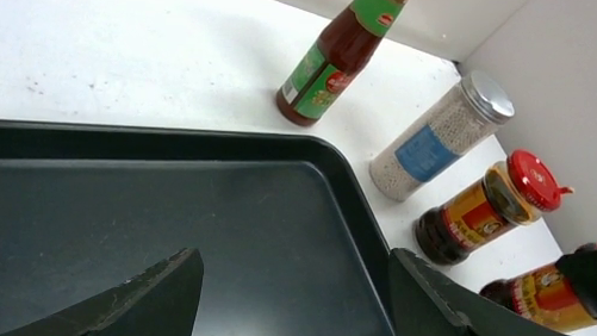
What is the remaining forward travel for the fingers to reach the red-lidded jar at (516, 190) in cm? Answer in JSON. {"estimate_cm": 19.2}
Is the red-lidded jar at (516, 190) sitting left or right of the fingertips? Answer in JSON. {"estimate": "right"}
Determine the axial distance between the fingertips and the sauce bottle at (347, 43). (Unit: cm) Answer in JSON. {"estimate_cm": 29.6}
Determine how far the end effector tips are from the tray at (56, 212). (Unit: cm) Answer in JSON. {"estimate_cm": 22.0}
State the lateral offset of the sauce bottle at (347, 43) with respect to the gripper tips. (Unit: cm) Answer in JSON. Positive means left. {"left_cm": -4.0}
